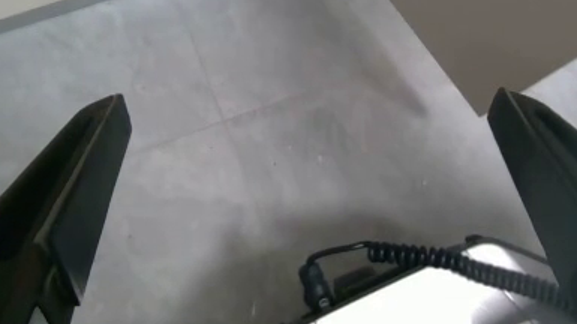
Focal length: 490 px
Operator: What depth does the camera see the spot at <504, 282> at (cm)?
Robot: 50.6cm.
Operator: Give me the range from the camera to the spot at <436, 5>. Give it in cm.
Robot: 60.2cm.
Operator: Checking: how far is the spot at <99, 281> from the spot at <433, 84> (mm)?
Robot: 606mm.
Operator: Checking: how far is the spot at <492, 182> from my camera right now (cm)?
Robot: 76.8cm.
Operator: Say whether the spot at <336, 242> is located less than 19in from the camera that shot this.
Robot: No.
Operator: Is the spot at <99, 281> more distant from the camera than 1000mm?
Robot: No.
